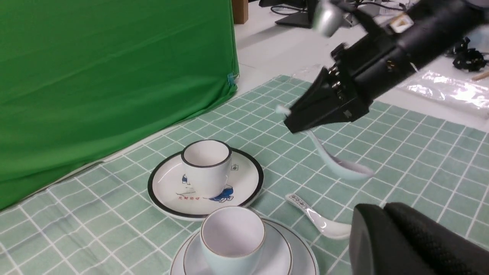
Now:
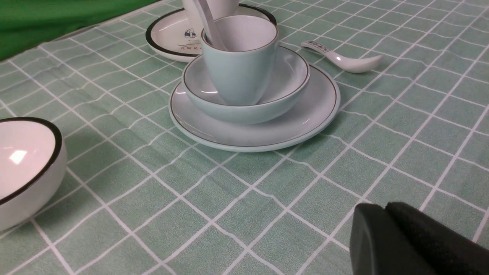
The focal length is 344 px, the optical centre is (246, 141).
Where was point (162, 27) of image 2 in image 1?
[162, 175]
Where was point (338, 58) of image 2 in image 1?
[317, 219]
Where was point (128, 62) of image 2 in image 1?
[131, 213]
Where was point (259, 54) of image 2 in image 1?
[249, 257]
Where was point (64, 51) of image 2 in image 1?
[71, 197]
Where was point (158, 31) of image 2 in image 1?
[158, 182]
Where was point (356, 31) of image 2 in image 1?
[333, 181]
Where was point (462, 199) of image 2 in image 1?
out of view
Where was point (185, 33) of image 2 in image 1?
[183, 178]
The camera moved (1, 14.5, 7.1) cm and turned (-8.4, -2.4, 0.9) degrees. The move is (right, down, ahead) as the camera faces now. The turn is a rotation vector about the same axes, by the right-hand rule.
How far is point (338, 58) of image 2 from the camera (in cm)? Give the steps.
In image 1: (317, 219)
Lens distortion: small
With the camera's turn undone = (317, 219) rotated by (8.4, 2.4, -0.9) degrees = (331, 167)
Shift in y = 167 - 58 = 109 px
Pixels from centre = 167 - 141 = 26 px
Depth = (focal length * move down - pixels from centre * move ahead) / shift = (344 * 14.5 - 26 * 7.1) / 109 = (4988 - 184.6) / 109 = 4803.4 / 109 = 44.1 cm
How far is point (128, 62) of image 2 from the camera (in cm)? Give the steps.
In image 1: (131, 213)
Lens distortion: small
With the camera's turn undone = (131, 213) rotated by (8.4, 2.4, -0.9) degrees = (150, 163)
Shift in y = 163 - 62 = 101 px
Pixels from centre = 163 - 141 = 22 px
Depth = (focal length * move down - pixels from centre * move ahead) / shift = (344 * 14.5 - 22 * 7.1) / 101 = (4988 - 156.2) / 101 = 4831.8 / 101 = 47.8 cm
